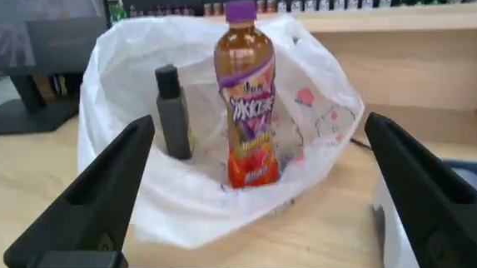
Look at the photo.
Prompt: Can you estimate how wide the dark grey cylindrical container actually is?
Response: 3.4 cm

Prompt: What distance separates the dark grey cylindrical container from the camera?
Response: 33.4 cm

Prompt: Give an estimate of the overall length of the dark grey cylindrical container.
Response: 12.3 cm

